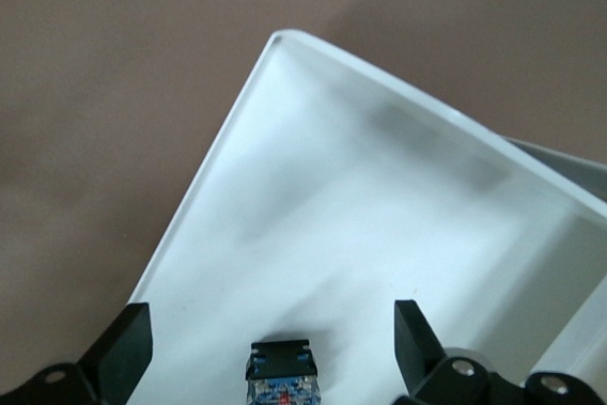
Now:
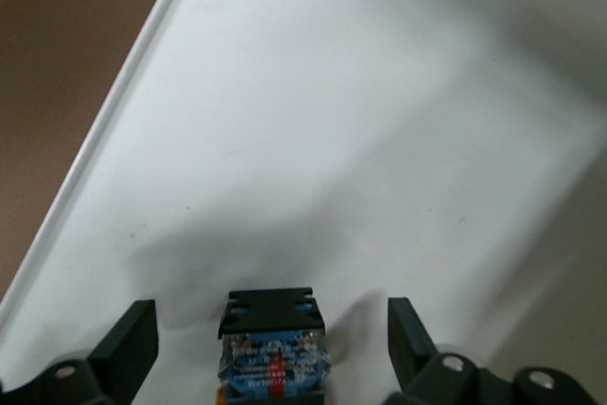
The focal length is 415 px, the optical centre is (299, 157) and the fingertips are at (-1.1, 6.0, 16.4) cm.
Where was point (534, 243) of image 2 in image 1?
[467, 306]
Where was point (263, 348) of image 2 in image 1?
[275, 388]
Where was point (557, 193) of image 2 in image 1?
[481, 273]
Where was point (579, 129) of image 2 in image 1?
[497, 230]
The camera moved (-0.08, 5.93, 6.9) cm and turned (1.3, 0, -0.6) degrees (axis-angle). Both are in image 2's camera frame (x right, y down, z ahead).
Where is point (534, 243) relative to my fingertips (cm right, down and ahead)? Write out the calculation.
Same point in image 1: (467, 306)
Lens distortion: small
With the camera's turn undone = (467, 306) rotated by (-1.3, 0, 0.6) degrees = (467, 318)
Shift in y = 318 - 243 = 75 px
Pixels from centre = 318 - 157 = 161 px
Depth = (focal length × move down - pixels from centre × move ahead) / shift = (415 × 5.93 - 161 × 6.9) / 75 = (2460.95 - 1110.9) / 75 = 1350.05 / 75 = 18.0 cm
Right of the camera = (x - centre x) × depth / focal length = (534 - 299) × 18.0 / 415 = 10.2 cm
Down from the camera = (y - centre y) × depth / focal length = (243 - 157) × 18.0 / 415 = 3.7 cm
From the fingertips = (right, down, depth) - fingertips = (10.2, 3.7, 18.0) - (-1.1, 6.0, 16.4) = (11.3, -2.3, 1.6) cm
Would the fingertips close on that exact spot? no
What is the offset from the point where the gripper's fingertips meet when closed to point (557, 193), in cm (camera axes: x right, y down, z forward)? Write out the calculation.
Same point in image 1: (481, 273)
Lens distortion: small
With the camera's turn undone = (481, 273) rotated by (-1.3, 0, 0.6) degrees = (481, 285)
Shift in y = 285 - 193 = 92 px
Pixels from centre = 285 - 157 = 128 px
Depth = (focal length × move down - pixels from centre × move ahead) / shift = (415 × 5.93 - 128 × 6.9) / 92 = (2460.95 - 883.2) / 92 = 1577.75 / 92 = 17.1 cm
Right of the camera = (x - centre x) × depth / focal length = (557 - 299) × 17.1 / 415 = 10.6 cm
Down from the camera = (y - centre y) × depth / focal length = (193 - 157) × 17.1 / 415 = 1.5 cm
From the fingertips = (right, down, depth) - fingertips = (10.6, 1.5, 17.1) - (-1.1, 6.0, 16.4) = (11.7, -4.5, 0.7) cm
Would the fingertips close on that exact spot? no
